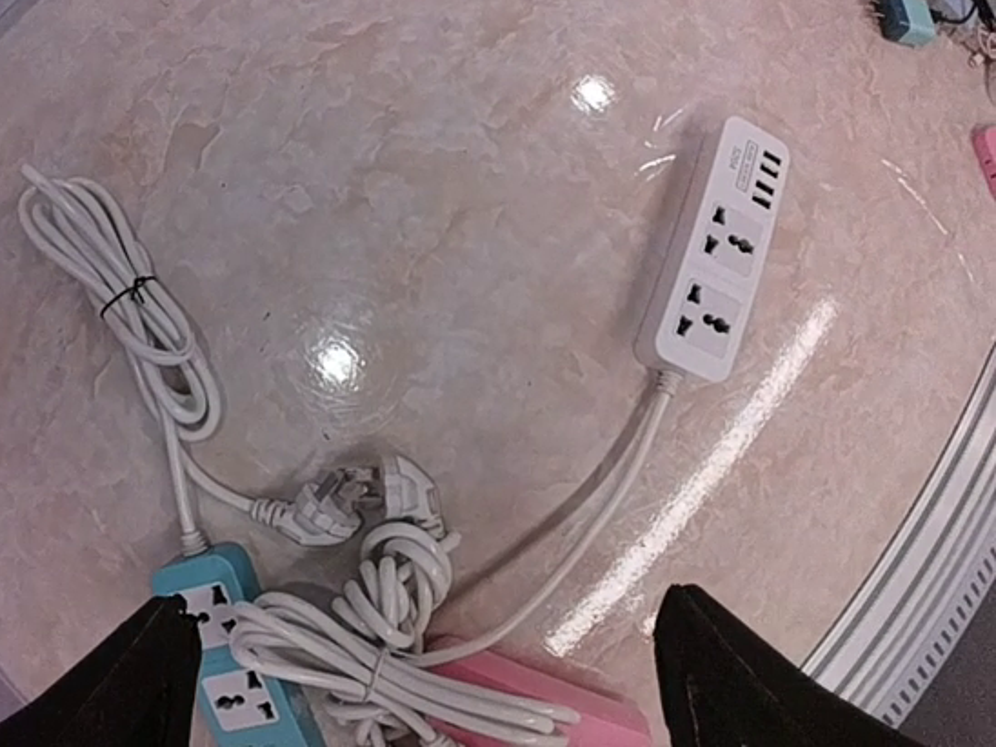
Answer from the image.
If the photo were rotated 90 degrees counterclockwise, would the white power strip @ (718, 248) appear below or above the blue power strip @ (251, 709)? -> Above.
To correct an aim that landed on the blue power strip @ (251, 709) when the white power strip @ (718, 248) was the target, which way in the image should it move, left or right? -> Right.
